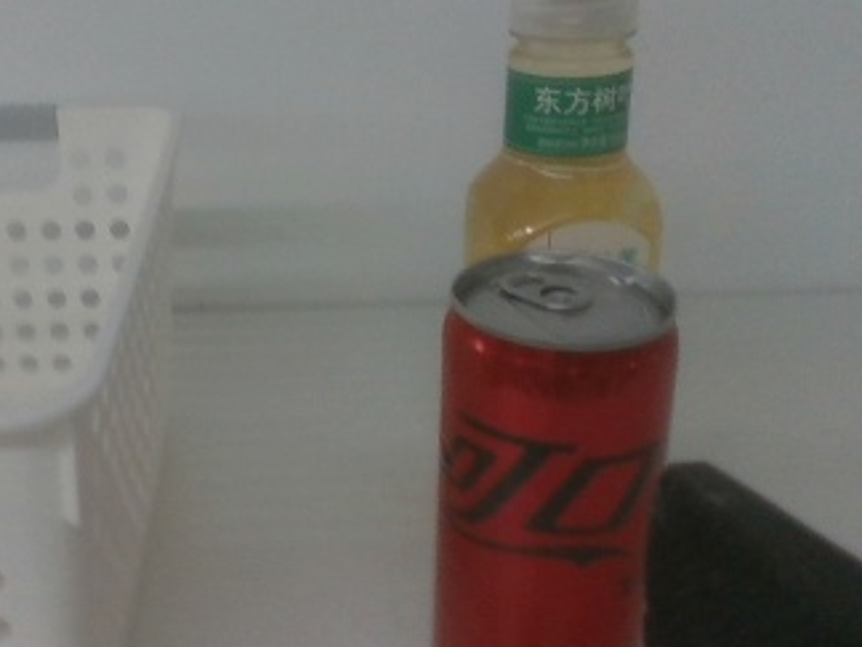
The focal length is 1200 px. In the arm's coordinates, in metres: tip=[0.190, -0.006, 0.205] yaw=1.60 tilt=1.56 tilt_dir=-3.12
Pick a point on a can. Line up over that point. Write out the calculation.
Can: pixel (557, 323)
Where the gripper would land: below the picture
Gap right in the picture ≈ 0.071 m
Gap up in the picture ≈ 0.157 m
Picture right, in the arm's axes = (cos(yaw), sin(yaw)) = (cos(1.60), sin(1.60)) = (-0.029, 1.000)
Picture up, in the arm's axes = (-sin(yaw), cos(yaw)) = (-1.000, -0.029)
Move = gap right × picture right + gap up × picture up = 0.071 × (-0.029, 1.000) + 0.157 × (-1.000, -0.029) = (-0.159, 0.066) m
Target = tip + move = (0.190, -0.006) + (-0.159, 0.066) = (0.031, 0.060) m
Length of the move = √((-0.159)² + 0.066²) = 0.172 m
Already lined up (within 0.02 m)? 0.172 ≥ 0.02, so no
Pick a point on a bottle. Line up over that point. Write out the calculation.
Bottle: pixel (565, 195)
Where the gripper would land: below the picture
Gap right in the picture ≈ 0.103 m
Gap up in the picture ≈ 0.271 m
Picture right, in the arm's axes = (cos(yaw), sin(yaw)) = (cos(1.60), sin(1.60)) = (-0.029, 1.000)
Picture up, in the arm's axes = (-sin(yaw), cos(yaw)) = (-1.000, -0.029)
Move = gap right × picture right + gap up × picture up = 0.103 × (-0.029, 1.000) + 0.271 × (-1.000, -0.029) = (-0.274, 0.095) m
Target = tip + move = (0.190, -0.006) + (-0.274, 0.095) = (-0.084, 0.089) m
Length of the move = √((-0.274)² + 0.095²) = 0.290 m
Already lined up (within 0.02 m)? 0.290 ≥ 0.02, so no
